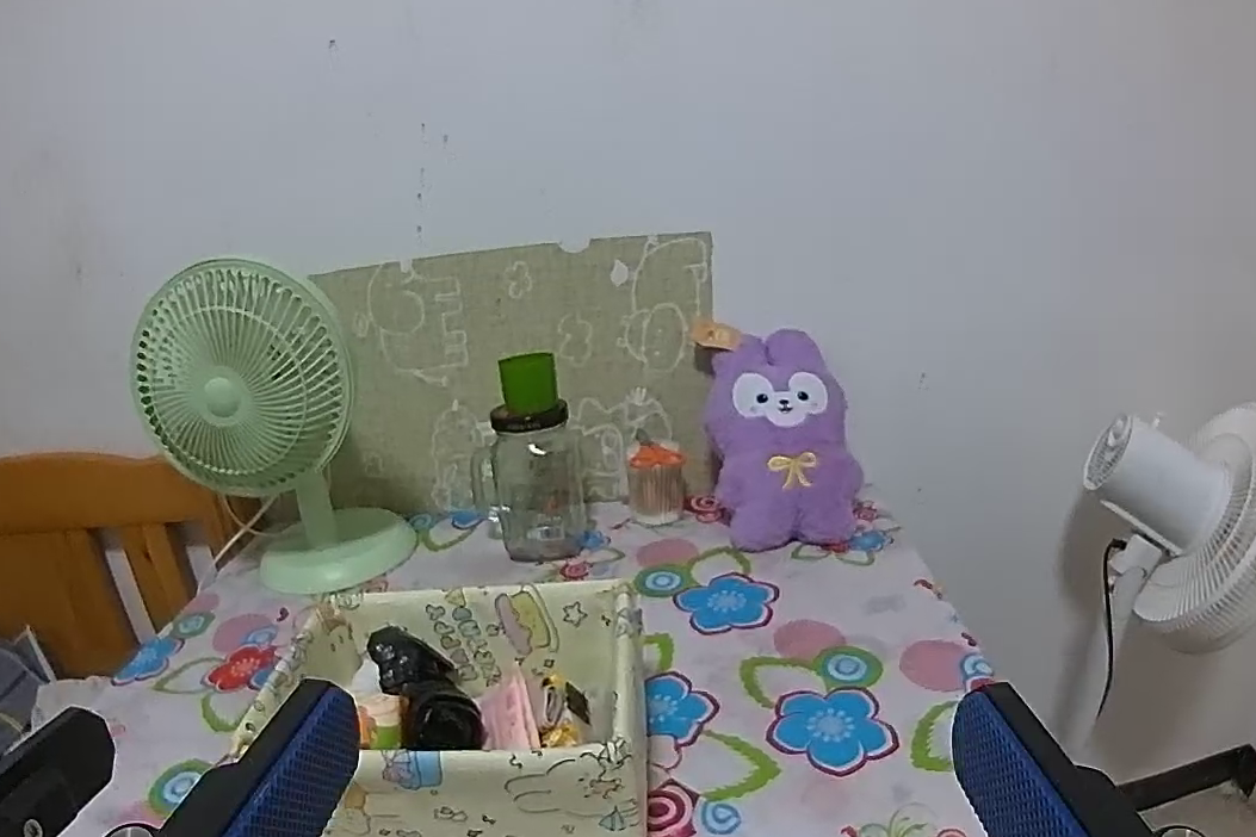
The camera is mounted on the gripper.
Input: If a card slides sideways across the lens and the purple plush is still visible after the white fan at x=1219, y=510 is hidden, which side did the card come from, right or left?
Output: right
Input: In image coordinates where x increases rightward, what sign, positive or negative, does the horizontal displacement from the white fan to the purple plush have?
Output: negative
